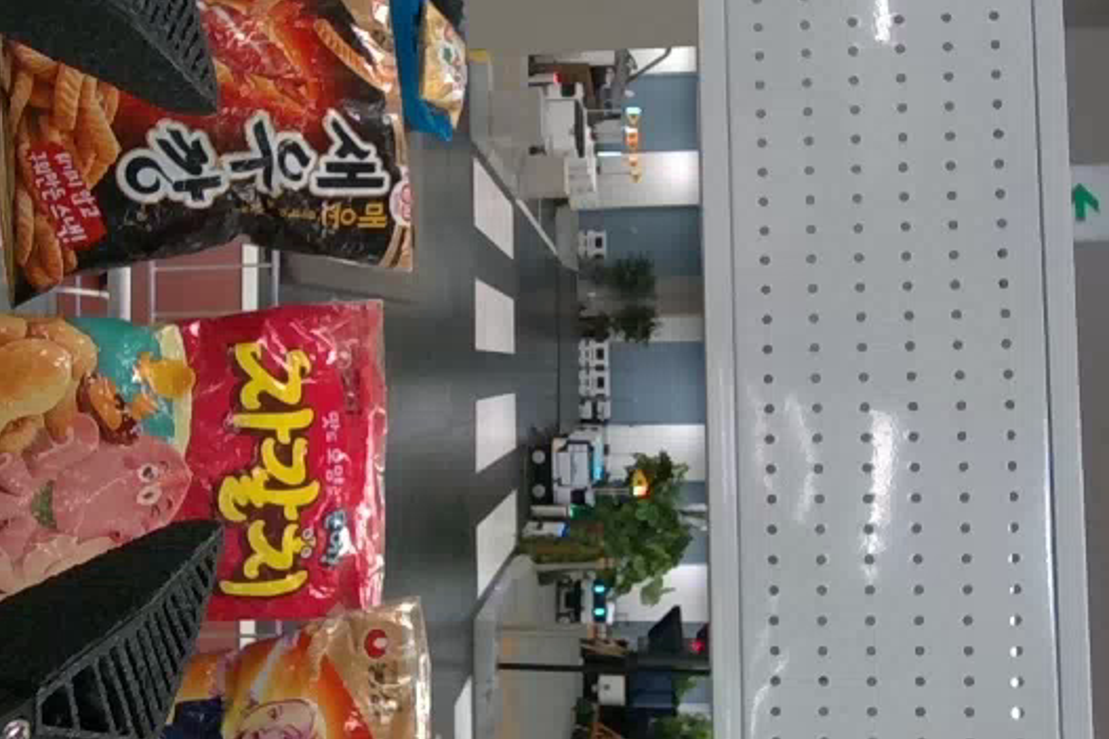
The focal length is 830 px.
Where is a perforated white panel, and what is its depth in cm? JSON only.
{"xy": [895, 318], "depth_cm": 44.3}
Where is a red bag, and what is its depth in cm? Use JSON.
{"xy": [137, 468], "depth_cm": 36.8}
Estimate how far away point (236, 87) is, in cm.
40.6
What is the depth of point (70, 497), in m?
0.350
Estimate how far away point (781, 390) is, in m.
0.447
